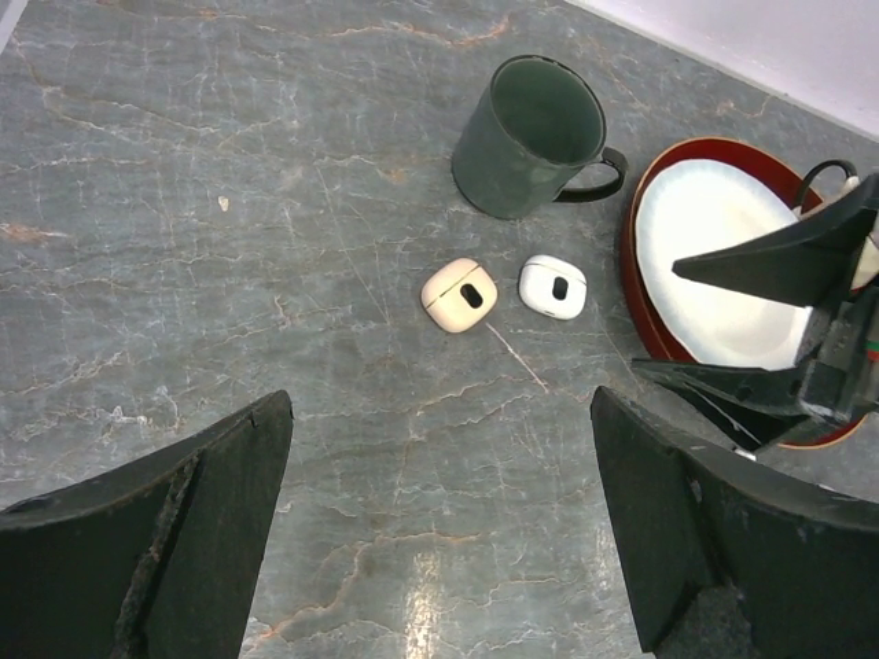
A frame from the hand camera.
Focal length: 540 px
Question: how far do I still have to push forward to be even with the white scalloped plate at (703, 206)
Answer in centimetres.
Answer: 31.0

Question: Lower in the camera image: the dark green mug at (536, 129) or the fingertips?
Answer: the fingertips

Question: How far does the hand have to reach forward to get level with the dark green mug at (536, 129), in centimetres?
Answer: 31.7

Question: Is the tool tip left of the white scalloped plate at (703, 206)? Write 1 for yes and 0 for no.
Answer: 1

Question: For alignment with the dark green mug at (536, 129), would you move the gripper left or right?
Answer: right

